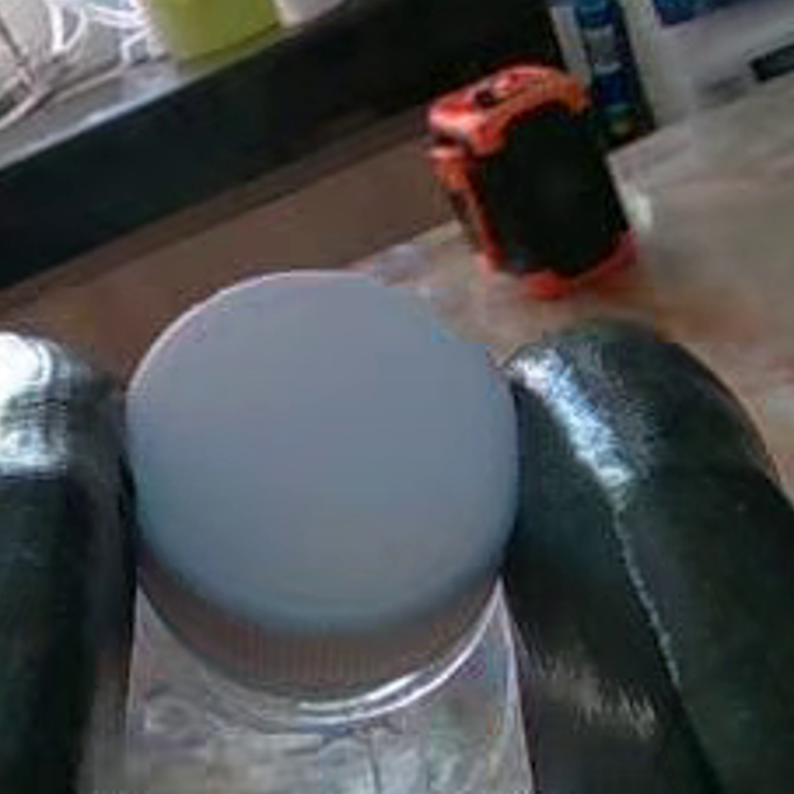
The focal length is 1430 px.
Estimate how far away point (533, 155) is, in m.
0.62
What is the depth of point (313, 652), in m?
0.09
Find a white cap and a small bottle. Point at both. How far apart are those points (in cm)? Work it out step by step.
White cap: pixel (320, 431), depth ≈ 9.7 cm
Small bottle: pixel (327, 753), depth ≈ 11.7 cm
Difference across the image ≈ 2.8 cm
Depth difference = 11.7 − 9.7 = 2.0 cm
Distance = √(difference across the image² + depth difference²) = √(2.8² + 2.0²) = 3.4 cm
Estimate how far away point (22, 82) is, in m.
1.52
